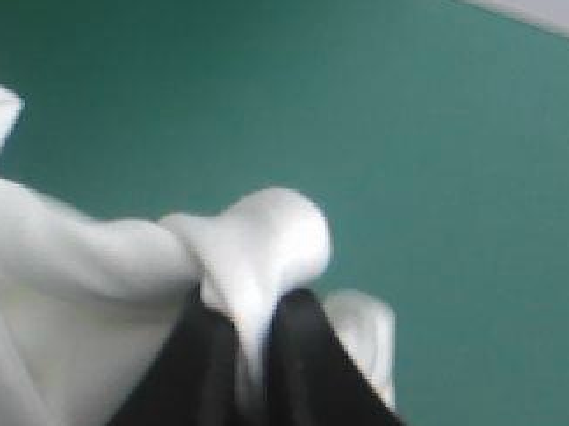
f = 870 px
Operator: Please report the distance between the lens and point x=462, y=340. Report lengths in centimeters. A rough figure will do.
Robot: 56
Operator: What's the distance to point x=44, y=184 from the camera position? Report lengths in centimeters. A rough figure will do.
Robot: 55
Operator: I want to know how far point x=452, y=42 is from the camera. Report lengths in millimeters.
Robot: 658
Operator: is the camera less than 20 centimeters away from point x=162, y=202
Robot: No.
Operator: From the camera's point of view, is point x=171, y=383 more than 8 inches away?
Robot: No.
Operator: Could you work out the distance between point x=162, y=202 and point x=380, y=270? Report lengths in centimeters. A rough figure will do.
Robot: 15
